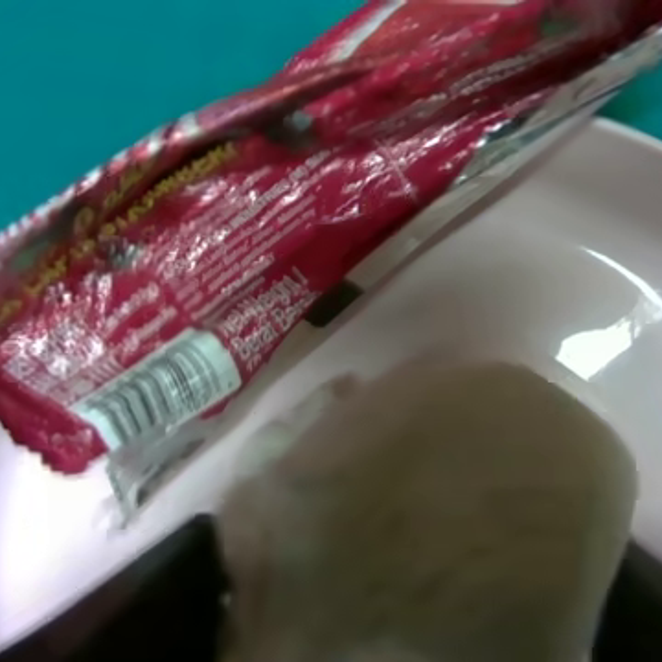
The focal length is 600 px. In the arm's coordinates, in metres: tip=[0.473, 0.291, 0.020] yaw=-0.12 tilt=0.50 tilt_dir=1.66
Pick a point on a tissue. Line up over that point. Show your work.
Tissue: pixel (438, 497)
Spot straight below the gripper: (394, 547)
Offset right in the picture ~ 0.006 m
Offset up in the picture ~ 0.008 m
Picture right, in the arm's axes = (cos(yaw), sin(yaw)) = (cos(-0.12), sin(-0.12)) = (0.993, -0.120)
Picture up, in the arm's axes = (-sin(yaw), cos(yaw)) = (0.120, 0.993)
Move = offset right * picture right + offset up * picture up = 0.006 * (0.993, -0.120) + 0.008 * (0.120, 0.993) = (0.007, 0.007) m
New position = tip + move = (0.473, 0.291) + (0.007, 0.007) = (0.480, 0.298) m
Length of the move = sqrt(0.007**2 + 0.007**2) = 0.010 m
Lined up before moving (within 0.02 m)? 0.010 < 0.02, so yes
